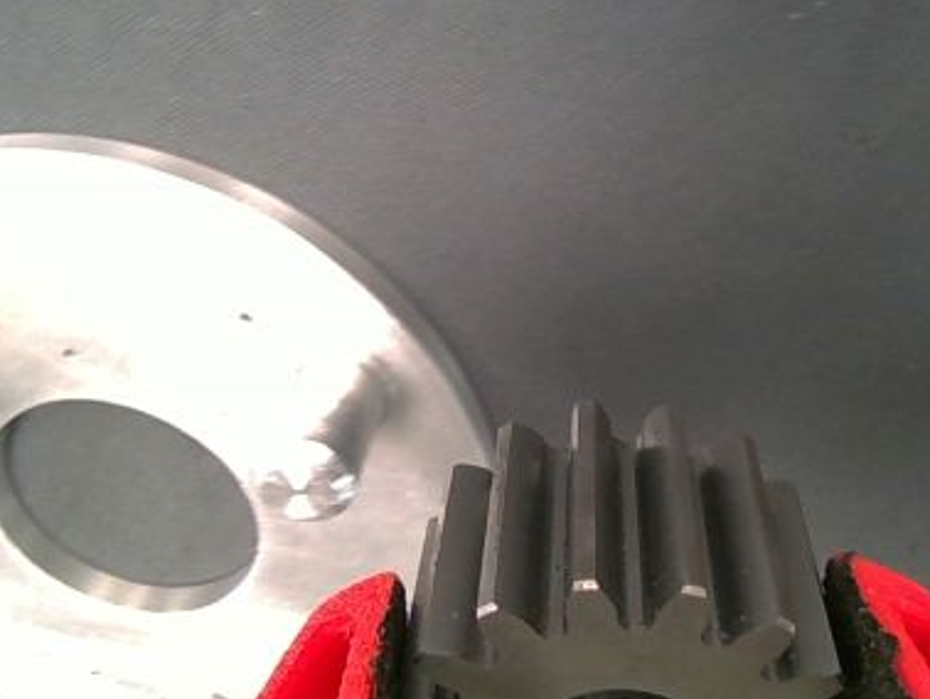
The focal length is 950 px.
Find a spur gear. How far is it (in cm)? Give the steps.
Position in the image: (626, 668)
Edge pixels: (415, 613), (830, 640)
Span in pixels = sqrt((830 - 415)^2 + (640 - 613)^2) = 416 px
Actual span ≈ 3.7 cm
Distance = focal length * actual span / span in pixels = 950 * 3.7 / 416 = 8.4 cm
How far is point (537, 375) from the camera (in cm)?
15.5
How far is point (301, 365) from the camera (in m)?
0.15
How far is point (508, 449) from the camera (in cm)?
9.4
